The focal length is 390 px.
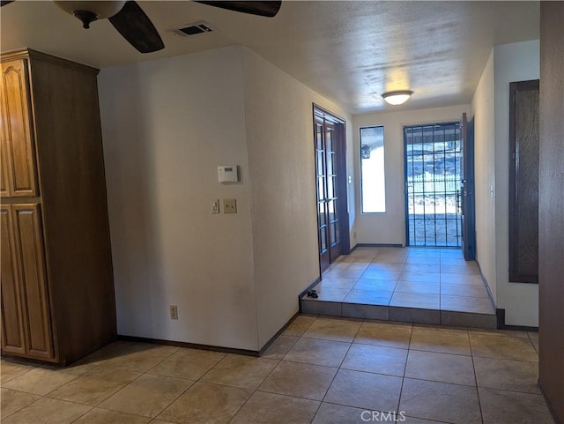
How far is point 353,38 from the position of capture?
271cm

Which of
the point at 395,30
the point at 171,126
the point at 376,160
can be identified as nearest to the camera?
the point at 395,30

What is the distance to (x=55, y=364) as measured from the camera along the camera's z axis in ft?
9.57

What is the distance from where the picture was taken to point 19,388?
265 centimetres

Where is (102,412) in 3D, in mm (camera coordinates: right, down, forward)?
(-1058, 1180, 2330)

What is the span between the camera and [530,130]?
2979 millimetres

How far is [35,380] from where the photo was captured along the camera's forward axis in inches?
108

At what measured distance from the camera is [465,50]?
10.2 feet

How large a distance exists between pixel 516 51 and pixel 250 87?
79.9 inches

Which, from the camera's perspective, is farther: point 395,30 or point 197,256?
point 197,256

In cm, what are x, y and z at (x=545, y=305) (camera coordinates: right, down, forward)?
(147, 52, 220)

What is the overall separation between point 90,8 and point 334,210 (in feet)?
14.5

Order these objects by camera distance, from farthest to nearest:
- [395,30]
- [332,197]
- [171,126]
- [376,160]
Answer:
[376,160], [332,197], [171,126], [395,30]

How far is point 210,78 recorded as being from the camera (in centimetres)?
290

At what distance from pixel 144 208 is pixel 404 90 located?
123 inches

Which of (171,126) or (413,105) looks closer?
(171,126)

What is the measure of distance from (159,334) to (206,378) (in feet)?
2.61

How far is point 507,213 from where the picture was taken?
3.11 metres

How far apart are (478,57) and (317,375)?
2838 mm

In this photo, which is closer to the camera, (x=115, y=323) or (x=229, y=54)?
(x=229, y=54)

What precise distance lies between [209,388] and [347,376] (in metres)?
0.90

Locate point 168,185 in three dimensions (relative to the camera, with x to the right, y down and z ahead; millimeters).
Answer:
(-891, -208, 3109)

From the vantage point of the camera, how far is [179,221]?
310 centimetres
